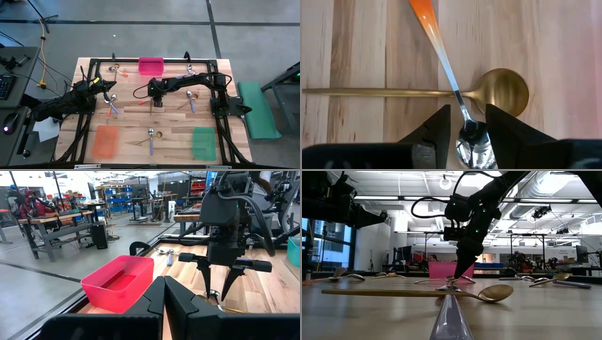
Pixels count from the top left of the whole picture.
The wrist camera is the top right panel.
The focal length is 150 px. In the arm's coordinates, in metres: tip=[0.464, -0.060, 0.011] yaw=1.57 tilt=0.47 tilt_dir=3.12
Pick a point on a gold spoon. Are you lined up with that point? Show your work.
Gold spoon: pixel (501, 91)
Where the gripper would land: (468, 109)
Error right in the image ≈ 0.025 m
Error up in the image ≈ 0.014 m
Image right, in the arm's axes = (cos(yaw), sin(yaw)) = (cos(1.57), sin(1.57)) = (0.001, 1.000)
Image up, in the arm's axes = (-sin(yaw), cos(yaw)) = (-1.000, 0.001)
Move = error right × image right + error up × image up = 0.025 × (0.001, 1.000) + 0.014 × (-1.000, 0.001) = (-0.014, 0.025) m
Goal = tip + move = (0.464, -0.060) + (-0.014, 0.025) = (0.450, -0.035) m
Distance to move = √((-0.014)² + 0.025²) = 0.029 m
Lined up (within 0.02 m)? 0.029 ≥ 0.02, so no
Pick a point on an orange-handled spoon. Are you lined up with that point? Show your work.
Orange-handled spoon: pixel (442, 59)
Where the gripper would land: (468, 109)
Error right in the image ≈ -0.021 m
Error up in the image ≈ 0.040 m
Image right, in the arm's axes = (cos(yaw), sin(yaw)) = (cos(1.57), sin(1.57)) = (0.001, 1.000)
Image up, in the arm's axes = (-sin(yaw), cos(yaw)) = (-1.000, 0.001)
Move = error right × image right + error up × image up = -0.021 × (0.001, 1.000) + 0.040 × (-1.000, 0.001) = (-0.040, -0.021) m
Goal = tip + move = (0.464, -0.060) + (-0.040, -0.021) = (0.424, -0.081) m
Distance to move = √((-0.040)² + (-0.021)²) = 0.045 m
Lined up (within 0.02 m)? 0.045 ≥ 0.02, so no
